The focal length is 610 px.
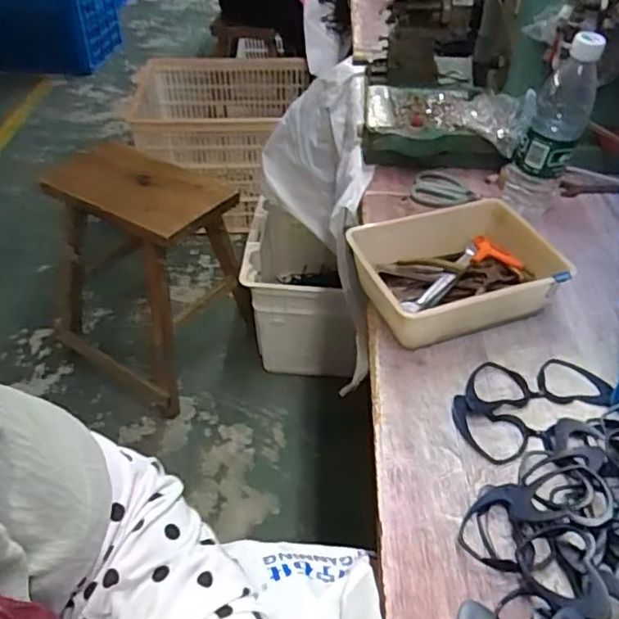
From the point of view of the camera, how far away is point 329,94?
1.176 meters

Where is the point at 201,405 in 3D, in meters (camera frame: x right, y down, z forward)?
(-0.272, 0.241, 1.528)

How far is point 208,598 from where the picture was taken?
0.308 metres

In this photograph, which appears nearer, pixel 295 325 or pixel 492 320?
pixel 492 320

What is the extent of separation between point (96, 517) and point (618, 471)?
1.364 feet

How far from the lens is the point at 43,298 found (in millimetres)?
1775

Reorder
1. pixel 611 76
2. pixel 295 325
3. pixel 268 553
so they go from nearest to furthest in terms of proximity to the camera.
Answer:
pixel 268 553 < pixel 611 76 < pixel 295 325

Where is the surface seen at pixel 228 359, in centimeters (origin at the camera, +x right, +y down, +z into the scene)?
(-21.5, 13.1, 161.1)

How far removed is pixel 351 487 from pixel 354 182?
28.19 inches

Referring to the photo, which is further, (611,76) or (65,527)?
(611,76)

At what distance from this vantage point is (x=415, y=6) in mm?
928

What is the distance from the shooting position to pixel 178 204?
1271 millimetres

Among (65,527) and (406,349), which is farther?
(406,349)

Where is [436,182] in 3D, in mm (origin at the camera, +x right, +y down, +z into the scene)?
(184, -184, 885)

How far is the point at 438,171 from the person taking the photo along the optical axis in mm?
901

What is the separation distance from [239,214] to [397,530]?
1569 mm

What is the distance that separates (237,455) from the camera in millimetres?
1411

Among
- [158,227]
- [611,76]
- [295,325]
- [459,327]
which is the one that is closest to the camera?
[459,327]

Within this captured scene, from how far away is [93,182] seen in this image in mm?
1345

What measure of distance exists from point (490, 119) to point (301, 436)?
0.862 meters

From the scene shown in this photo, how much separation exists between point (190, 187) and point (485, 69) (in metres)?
0.667

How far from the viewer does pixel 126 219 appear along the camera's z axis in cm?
120.1

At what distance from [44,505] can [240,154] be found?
173.3cm
